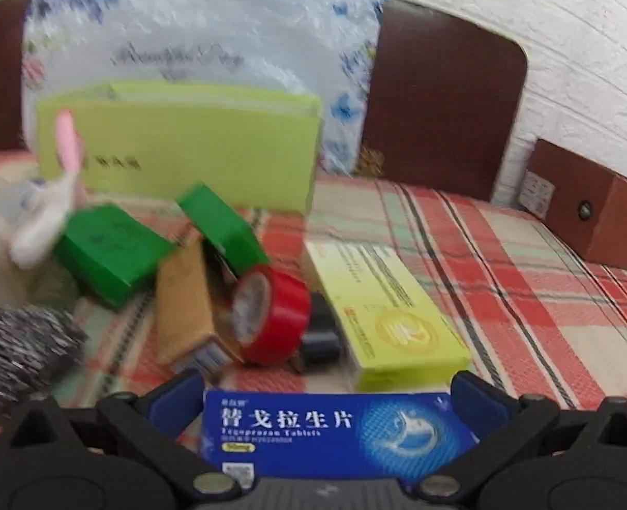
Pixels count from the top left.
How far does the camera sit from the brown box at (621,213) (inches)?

I'd say 13.4 in.

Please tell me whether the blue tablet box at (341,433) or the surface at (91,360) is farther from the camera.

I'd go with the surface at (91,360).

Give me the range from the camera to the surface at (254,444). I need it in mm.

Somewhere near 97 mm.

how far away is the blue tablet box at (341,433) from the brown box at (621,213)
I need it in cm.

Approximately 43.0 cm.

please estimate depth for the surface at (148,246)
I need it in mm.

Somewhere near 216 mm.

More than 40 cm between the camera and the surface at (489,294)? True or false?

false

